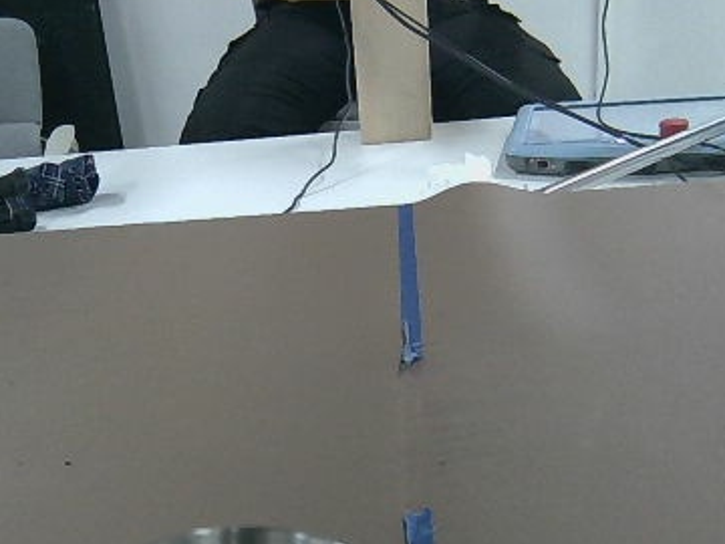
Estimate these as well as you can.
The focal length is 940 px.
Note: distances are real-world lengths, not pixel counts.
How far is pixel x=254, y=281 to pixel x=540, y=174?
around 58.0 cm
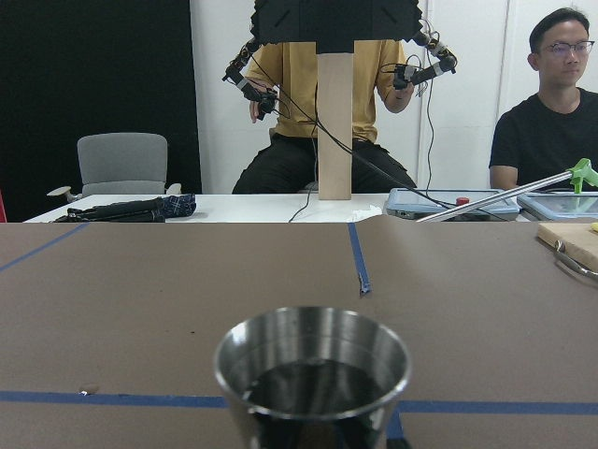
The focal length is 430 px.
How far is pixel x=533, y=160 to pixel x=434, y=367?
around 155.1 cm
